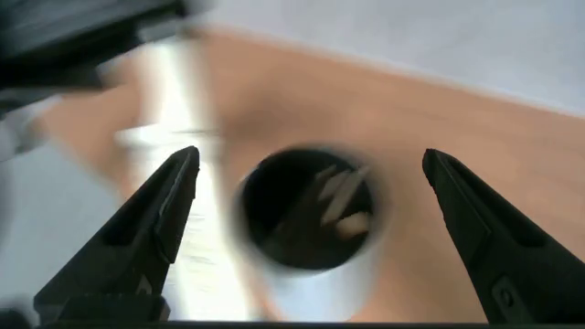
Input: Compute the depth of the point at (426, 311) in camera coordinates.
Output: 39.4 centimetres
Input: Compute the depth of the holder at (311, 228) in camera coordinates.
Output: 28.8 centimetres
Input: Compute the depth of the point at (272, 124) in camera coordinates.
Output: 69.4 centimetres
